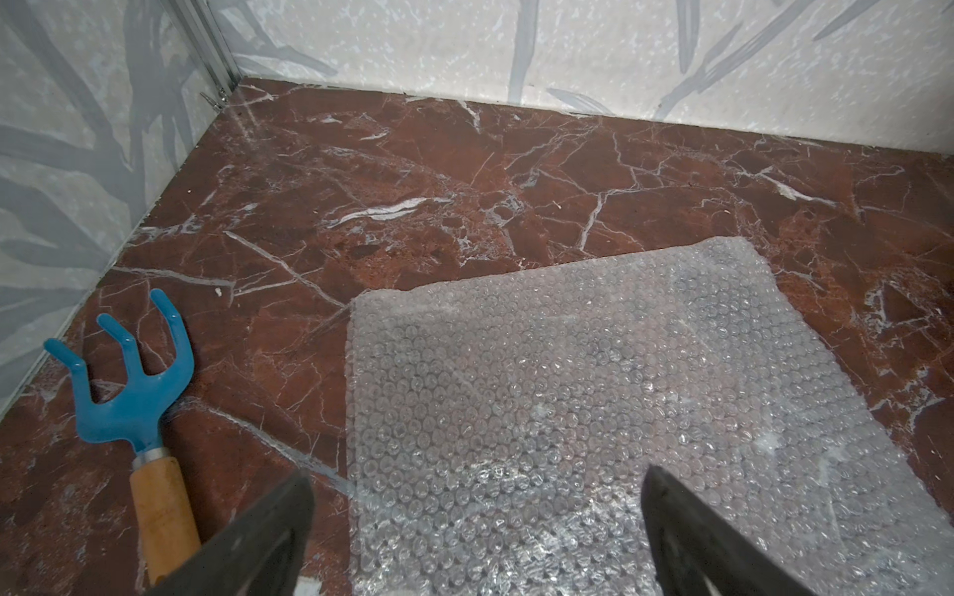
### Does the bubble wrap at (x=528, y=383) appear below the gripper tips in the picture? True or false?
False.

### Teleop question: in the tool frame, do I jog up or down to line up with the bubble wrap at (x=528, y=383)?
In the gripper's own frame, the vertical direction toward the bubble wrap at (x=528, y=383) is down.

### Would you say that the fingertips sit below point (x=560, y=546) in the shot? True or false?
False.

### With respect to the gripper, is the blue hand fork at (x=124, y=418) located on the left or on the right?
Left.

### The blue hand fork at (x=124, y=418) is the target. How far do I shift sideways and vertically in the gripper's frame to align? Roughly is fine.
Move the gripper 23cm to the left and 8cm down.

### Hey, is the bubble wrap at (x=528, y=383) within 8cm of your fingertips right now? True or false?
False

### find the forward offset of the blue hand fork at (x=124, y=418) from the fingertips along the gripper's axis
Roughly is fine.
10cm more.

